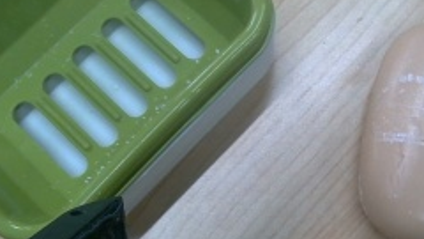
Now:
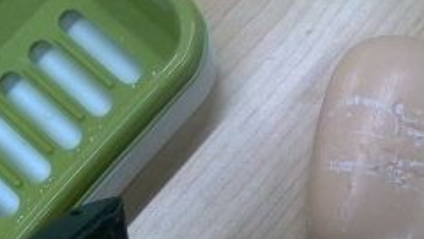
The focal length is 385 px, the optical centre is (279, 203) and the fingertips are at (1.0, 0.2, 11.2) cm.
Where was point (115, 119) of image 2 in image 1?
[182, 91]
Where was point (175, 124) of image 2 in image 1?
[235, 99]
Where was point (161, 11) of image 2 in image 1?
out of view
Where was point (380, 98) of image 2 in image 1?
out of view
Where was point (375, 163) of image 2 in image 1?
out of view
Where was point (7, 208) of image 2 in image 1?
[76, 169]
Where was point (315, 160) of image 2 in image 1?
[367, 133]
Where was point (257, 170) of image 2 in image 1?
[308, 145]
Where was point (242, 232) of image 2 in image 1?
[293, 202]
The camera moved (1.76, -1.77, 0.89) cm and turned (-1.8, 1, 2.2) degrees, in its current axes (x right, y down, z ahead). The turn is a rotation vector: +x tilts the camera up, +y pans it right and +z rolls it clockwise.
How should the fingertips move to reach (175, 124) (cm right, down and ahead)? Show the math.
In image 1: (235, 99)
Lens distortion: small
With the camera's turn undone = (235, 99) rotated by (1.8, -1, -2.2) degrees = (224, 88)
Parallax in x = 224 − 175 = 49 px
Pixels from centre = 224 − 279 = -55 px
Depth = (focal length × move right − pixels from centre × move ahead) / parallax = (385 × 1.76 − (-55) × 0.89) / 49 = (677.6 − (-48.95)) / 49 = 726.55 / 49 = 14.8 cm
Right of the camera = (x − centre x) × depth / focal length = (175 − 279) × 14.8 / 385 = -4.0 cm
Down from the camera = (y − centre y) × depth / focal length = (124 − 203) × 14.8 / 385 = -3.0 cm
From the fingertips = (right, down, depth) − fingertips = (-4.0, -3.0, 14.8) − (1.0, 0.2, 11.2) = (-5.0, -3.2, 3.6) cm
Between the fingers? no
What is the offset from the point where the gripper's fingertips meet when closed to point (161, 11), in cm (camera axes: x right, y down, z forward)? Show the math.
In image 1: out of view, so can't triangulate
Estimated depth ≈ 13.5 cm
Right of the camera = (x − centre x) × depth / focal length = (161 − 279) × 13.5 / 385 = -4.1 cm
Down from the camera = (y − centre y) × depth / focal length = (11 − 203) × 13.5 / 385 = -6.7 cm
From the fingertips = (right, down, depth) − fingertips = (-4.1, -6.7, 13.5) − (1.0, 0.2, 11.2) = (-5.1, -6.9, 2.3) cm
Between the fingers? no
